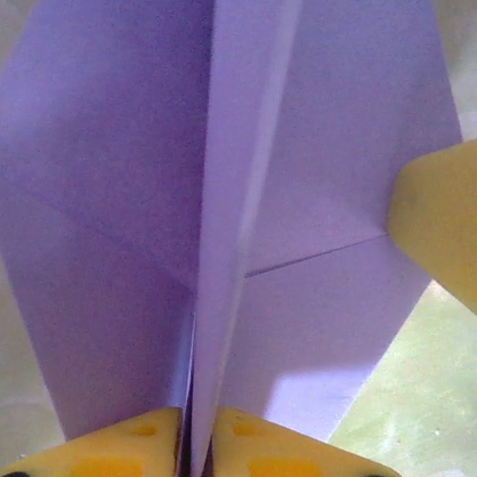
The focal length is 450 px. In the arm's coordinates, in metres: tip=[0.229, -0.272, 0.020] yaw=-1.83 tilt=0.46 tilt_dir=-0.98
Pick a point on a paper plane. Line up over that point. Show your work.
Paper plane: pixel (111, 193)
Spot straight below the gripper: (188, 390)
Error right in the image ~ -0.016 m
Error up in the image ~ 0.043 m
Image right, in the arm's axes = (cos(yaw), sin(yaw)) = (cos(-1.83), sin(-1.83)) = (-0.256, -0.967)
Image up, in the arm's axes = (-sin(yaw), cos(yaw)) = (0.967, -0.256)
Move = error right * image right + error up * image up = -0.016 * (-0.256, -0.967) + 0.043 * (0.967, -0.256) = (0.046, 0.004) m
Goal = tip + move = (0.229, -0.272) + (0.046, 0.004) = (0.275, -0.268) m
Distance to move = sqrt(0.046**2 + 0.004**2) = 0.046 m
Lined up before the move (within 0.02 m)? 0.046 >= 0.02, so no
